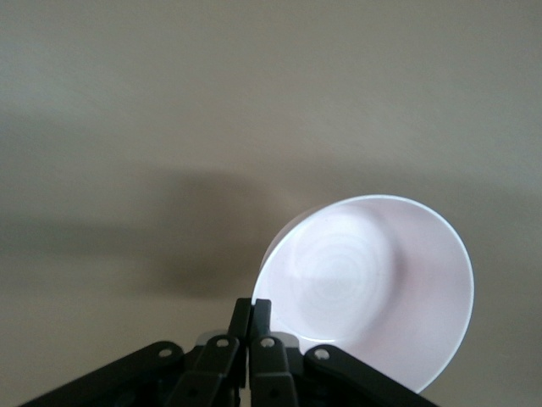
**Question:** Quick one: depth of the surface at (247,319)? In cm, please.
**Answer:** 14.3 centimeters

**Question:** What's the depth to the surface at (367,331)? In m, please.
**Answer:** 0.199 meters

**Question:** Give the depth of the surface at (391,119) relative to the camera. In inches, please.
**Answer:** 11.8 inches

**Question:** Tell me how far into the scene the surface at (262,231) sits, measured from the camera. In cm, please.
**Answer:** 29.7 centimeters

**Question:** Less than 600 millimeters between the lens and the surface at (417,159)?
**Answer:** Yes

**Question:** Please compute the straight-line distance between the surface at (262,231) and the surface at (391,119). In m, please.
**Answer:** 0.157 meters

